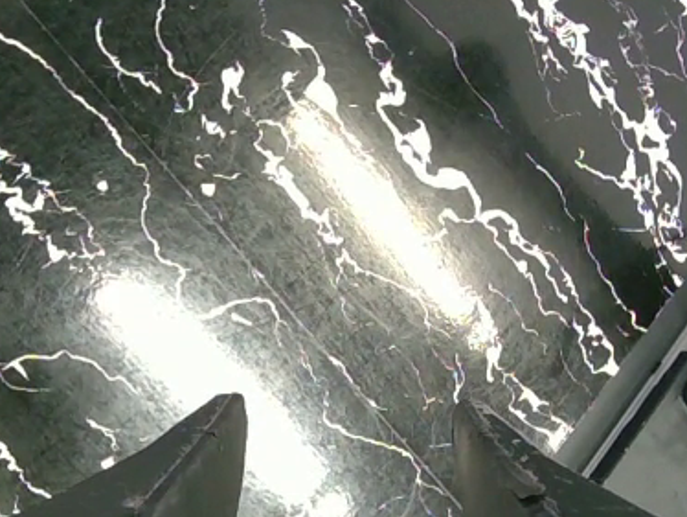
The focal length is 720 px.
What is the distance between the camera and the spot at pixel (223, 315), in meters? Around 0.349 m.
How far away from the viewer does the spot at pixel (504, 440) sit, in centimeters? About 11.3 cm from the camera.
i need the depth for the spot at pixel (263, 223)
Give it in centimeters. 36.2 cm or so.
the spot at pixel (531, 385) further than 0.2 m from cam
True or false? true
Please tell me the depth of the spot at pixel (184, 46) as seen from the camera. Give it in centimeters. That's 35.1 cm.
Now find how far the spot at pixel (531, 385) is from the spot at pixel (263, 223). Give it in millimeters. Close to 192 mm.
